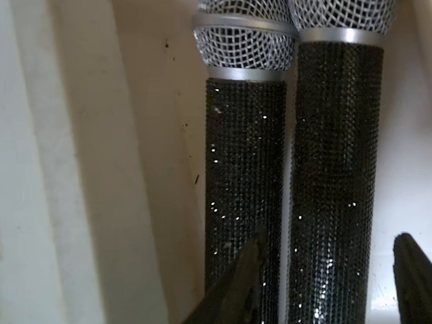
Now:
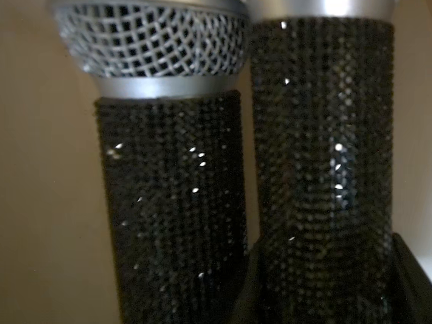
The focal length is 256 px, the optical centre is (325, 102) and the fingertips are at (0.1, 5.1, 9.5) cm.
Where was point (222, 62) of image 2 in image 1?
[280, 62]
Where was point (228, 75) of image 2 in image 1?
[282, 71]
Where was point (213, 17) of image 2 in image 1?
[279, 36]
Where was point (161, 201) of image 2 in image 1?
[241, 140]
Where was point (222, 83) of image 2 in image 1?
[278, 75]
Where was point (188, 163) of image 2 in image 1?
[257, 120]
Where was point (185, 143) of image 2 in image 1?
[257, 108]
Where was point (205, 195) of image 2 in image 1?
[264, 141]
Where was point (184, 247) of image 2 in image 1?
[250, 170]
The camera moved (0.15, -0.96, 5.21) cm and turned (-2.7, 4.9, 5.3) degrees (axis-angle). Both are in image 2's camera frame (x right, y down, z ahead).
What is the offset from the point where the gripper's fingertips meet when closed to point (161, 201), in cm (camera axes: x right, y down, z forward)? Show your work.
Match in image 1: (241, 140)
Lens distortion: small
Corrected for the turn = (241, 140) rotated by (2.7, -4.9, -5.3) degrees = (220, 138)
Disparity in y = 138 - 201 = -63 px
Pixels from centre = 138 - 102 = 36 px
Depth = (focal length · move down - pixels from centre · move ahead) / disparity = (256 · (-0.96) - 36 · 5.21) / (-63) = (-245.76 - 187.56) / (-63) = -433.32 / (-63) = 6.9 cm
Right of the camera ≈ -4.5 cm
Down from the camera ≈ 2.5 cm
Offset = (right, down, depth) - fingertips = (-4.5, 2.5, 6.9) - (0.1, 5.1, 9.5) = (-4.6, -2.6, -2.6) cm
Between the fingers? no
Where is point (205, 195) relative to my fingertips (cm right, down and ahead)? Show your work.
Match in image 1: (264, 141)
Lens distortion: small
Corrected for the turn = (264, 141) rotated by (2.7, -4.9, -5.3) degrees = (244, 136)
Disparity in y = 136 - 195 = -59 px
Pixels from centre = 136 - 102 = 34 px
Depth = (focal length · move down - pixels from centre · move ahead) / disparity = (256 · (-0.96) - 34 · 5.21) / (-59) = (-245.76 - 177.14) / (-59) = -422.9 / (-59) = 7.2 cm
Right of the camera = (x - centre x) · depth / focal length = (205 - 325) · 7.2 / 256 = -3.4 cm
Down from the camera = (y - centre y) · depth / focal length = (195 - 102) · 7.2 / 256 = 2.6 cm
Offset = (right, down, depth) - fingertips = (-3.4, 2.6, 7.2) - (0.1, 5.1, 9.5) = (-3.5, -2.5, -2.3) cm
Between the fingers? no
